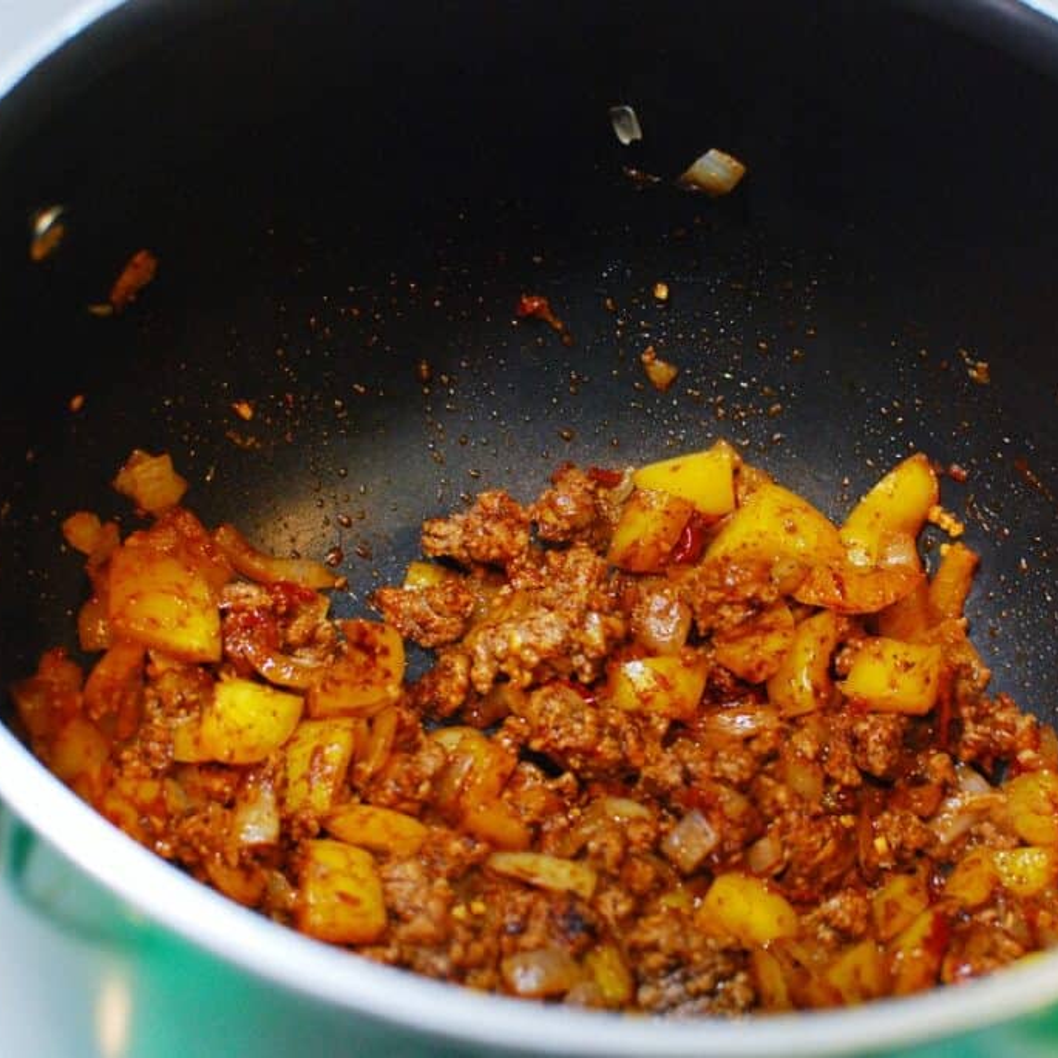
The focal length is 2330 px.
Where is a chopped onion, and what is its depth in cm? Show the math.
Position in the image: (274, 564)
Opposite edges: (213, 541), (342, 587)
Span in the image = sqrt((342 - 213)^2 + (587 - 541)^2) = 137 px
Physical span ≈ 2.3 cm
Distance = focal length * physical span / span in the image = 2330 * 2.3 / 137 = 39.1 cm
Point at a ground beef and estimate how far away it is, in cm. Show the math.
Position in the image: (481, 532)
Opposite edges: (422, 542), (529, 524)
Span in the image = sqrt((529 - 422)^2 + (542 - 524)^2) = 109 px
Physical span ≈ 1.9 cm
Distance = focal length * physical span / span in the image = 2330 * 1.9 / 109 = 40.6 cm
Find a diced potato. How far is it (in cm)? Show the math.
Position in the image: (777, 533)
Opposite edges: (717, 532), (837, 536)
Span in the image = sqrt((837 - 717)^2 + (536 - 532)^2) = 120 px
Physical span ≈ 2.1 cm
Distance = focal length * physical span / span in the image = 2330 * 2.1 / 120 = 40.8 cm
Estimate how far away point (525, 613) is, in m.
0.40
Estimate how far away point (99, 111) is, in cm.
33.5
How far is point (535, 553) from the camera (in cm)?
41.1
